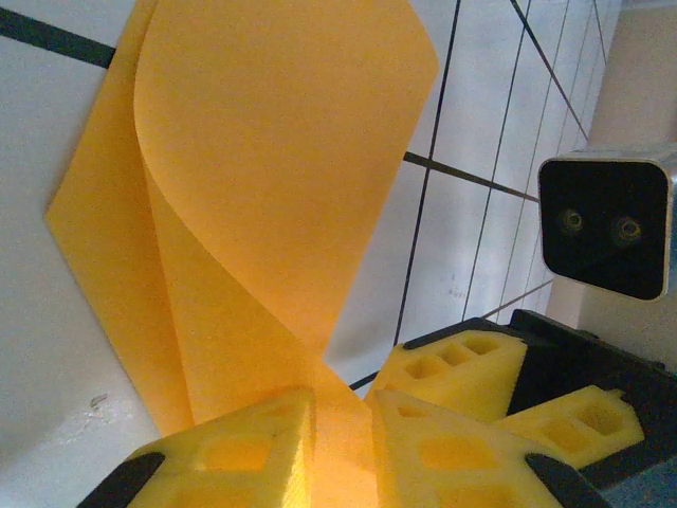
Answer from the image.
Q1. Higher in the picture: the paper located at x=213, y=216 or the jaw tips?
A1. the paper located at x=213, y=216

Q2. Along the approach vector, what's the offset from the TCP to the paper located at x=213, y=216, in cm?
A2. 2.7 cm

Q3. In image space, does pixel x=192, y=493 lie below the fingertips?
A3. yes

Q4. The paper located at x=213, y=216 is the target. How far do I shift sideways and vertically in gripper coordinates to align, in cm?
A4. left 3.2 cm, up 3.6 cm

